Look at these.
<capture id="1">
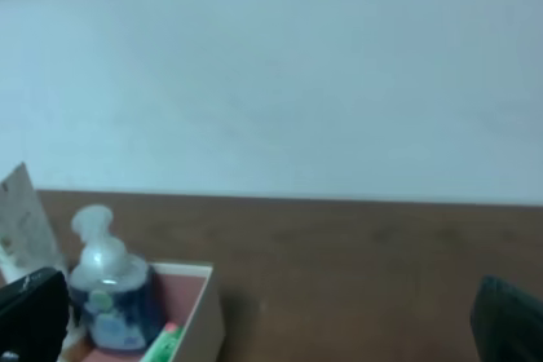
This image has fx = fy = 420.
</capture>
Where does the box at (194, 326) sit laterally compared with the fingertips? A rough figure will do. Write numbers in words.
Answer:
Six centimetres left.
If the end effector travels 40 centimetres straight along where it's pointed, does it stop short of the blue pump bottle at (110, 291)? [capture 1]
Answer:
No.
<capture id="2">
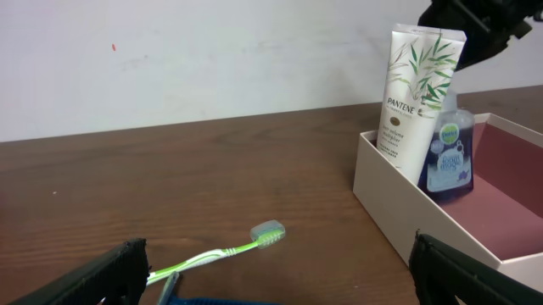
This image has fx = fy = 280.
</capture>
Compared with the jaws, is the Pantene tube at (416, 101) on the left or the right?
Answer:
Right.
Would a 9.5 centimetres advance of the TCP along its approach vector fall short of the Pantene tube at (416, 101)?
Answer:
Yes.
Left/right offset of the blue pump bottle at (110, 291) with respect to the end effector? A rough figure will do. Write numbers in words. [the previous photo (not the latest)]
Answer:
Fourteen centimetres left.
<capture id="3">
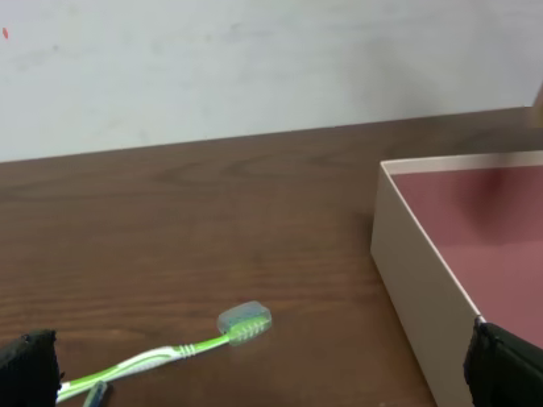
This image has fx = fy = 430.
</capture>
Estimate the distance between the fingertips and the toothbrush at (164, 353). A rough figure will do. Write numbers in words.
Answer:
Twenty-two centimetres.
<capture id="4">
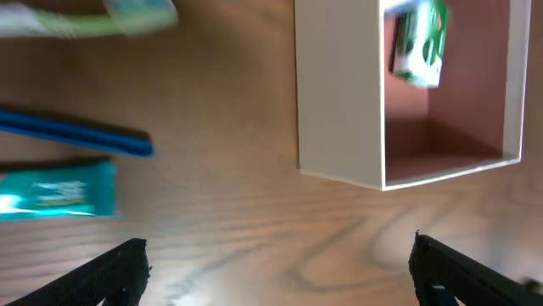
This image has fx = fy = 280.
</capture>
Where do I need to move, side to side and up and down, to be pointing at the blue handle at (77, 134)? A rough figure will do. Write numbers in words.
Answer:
Twelve centimetres left, one centimetre up.
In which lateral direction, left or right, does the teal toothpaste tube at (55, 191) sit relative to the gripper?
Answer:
Left.
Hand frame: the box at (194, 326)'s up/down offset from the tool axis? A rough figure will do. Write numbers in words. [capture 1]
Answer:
Twenty-one centimetres down.
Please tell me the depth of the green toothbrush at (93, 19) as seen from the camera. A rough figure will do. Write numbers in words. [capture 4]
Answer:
Sixteen centimetres.
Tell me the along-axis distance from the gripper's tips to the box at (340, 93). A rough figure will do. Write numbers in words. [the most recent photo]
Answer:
Twelve centimetres.
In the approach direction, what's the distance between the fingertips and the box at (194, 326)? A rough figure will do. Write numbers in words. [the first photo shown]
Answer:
Nineteen centimetres.
